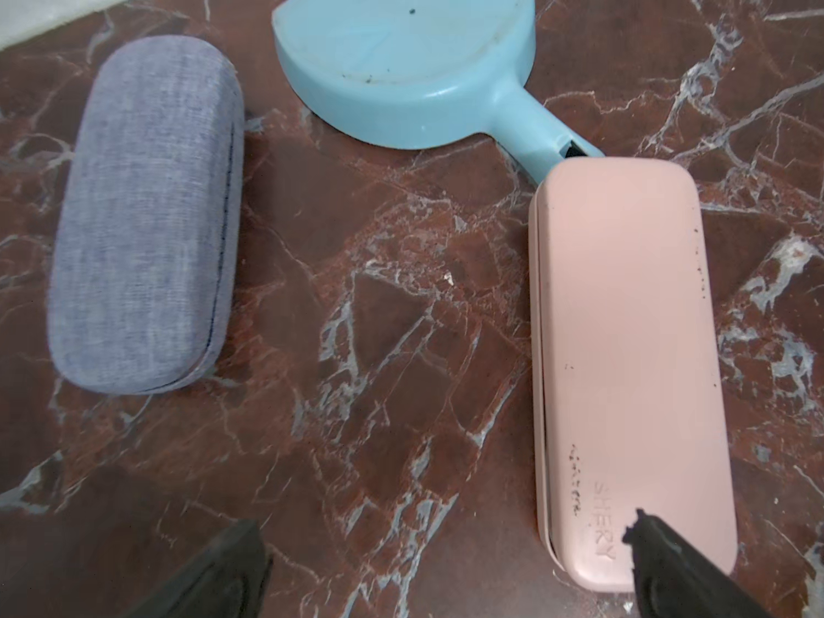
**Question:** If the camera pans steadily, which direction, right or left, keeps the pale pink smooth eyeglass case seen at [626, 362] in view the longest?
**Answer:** Right

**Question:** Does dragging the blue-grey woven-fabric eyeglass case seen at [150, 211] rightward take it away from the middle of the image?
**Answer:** No

